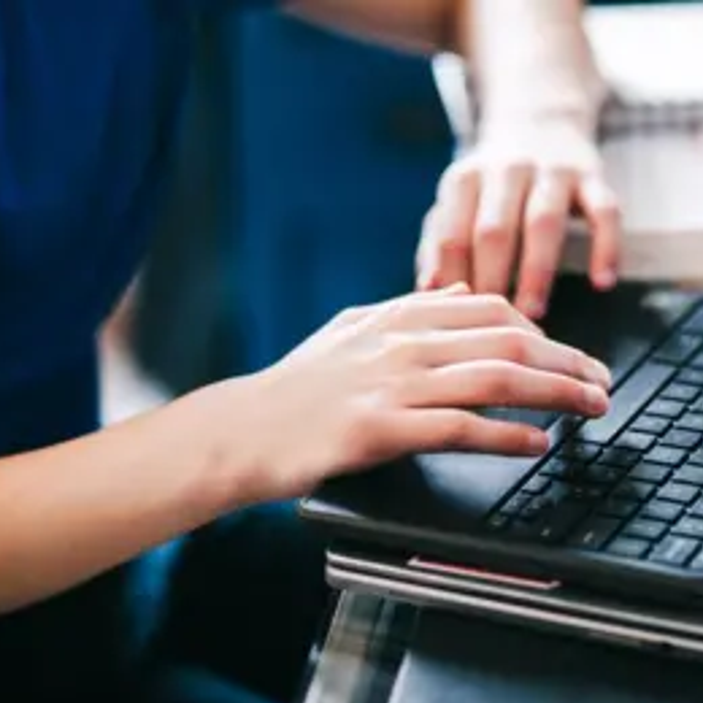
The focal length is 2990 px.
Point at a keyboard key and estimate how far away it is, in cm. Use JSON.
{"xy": [625, 404], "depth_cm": 142.9}
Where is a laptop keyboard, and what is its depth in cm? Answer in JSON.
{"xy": [682, 442], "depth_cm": 138.9}
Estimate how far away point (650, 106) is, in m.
1.728
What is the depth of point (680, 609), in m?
1.262
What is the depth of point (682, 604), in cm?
126.1
